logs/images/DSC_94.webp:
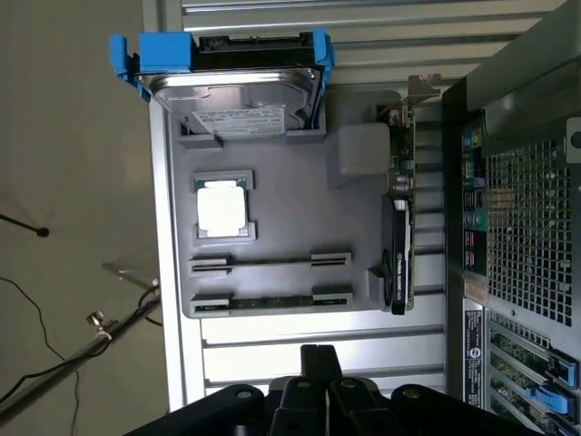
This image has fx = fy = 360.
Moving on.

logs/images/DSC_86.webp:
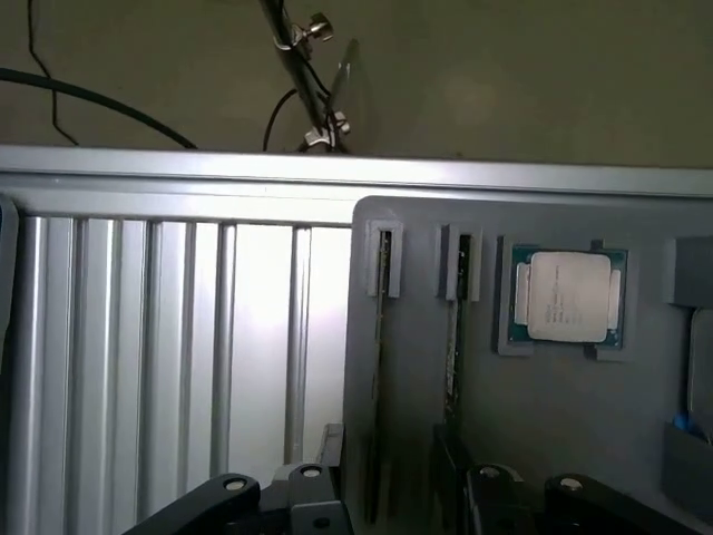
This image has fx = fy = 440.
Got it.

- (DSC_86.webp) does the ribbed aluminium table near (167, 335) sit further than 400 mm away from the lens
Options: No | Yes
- No
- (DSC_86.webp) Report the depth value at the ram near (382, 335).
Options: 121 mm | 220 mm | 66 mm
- 220 mm
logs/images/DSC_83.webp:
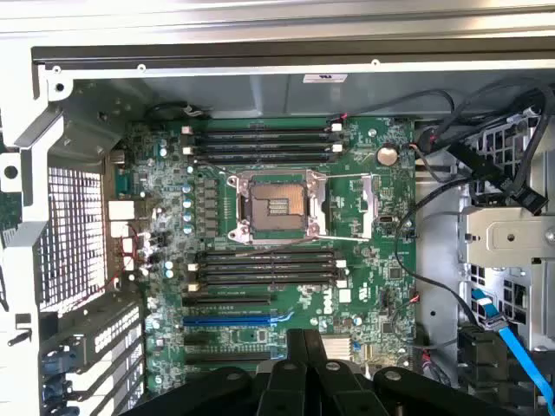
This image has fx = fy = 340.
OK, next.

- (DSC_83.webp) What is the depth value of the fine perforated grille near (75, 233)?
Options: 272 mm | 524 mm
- 272 mm
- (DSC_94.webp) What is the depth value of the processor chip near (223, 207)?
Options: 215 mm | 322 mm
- 322 mm
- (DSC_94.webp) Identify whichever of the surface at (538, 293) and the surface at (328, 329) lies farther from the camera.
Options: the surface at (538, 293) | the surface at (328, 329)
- the surface at (328, 329)
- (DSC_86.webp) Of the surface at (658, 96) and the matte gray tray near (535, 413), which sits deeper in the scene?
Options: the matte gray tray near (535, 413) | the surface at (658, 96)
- the surface at (658, 96)
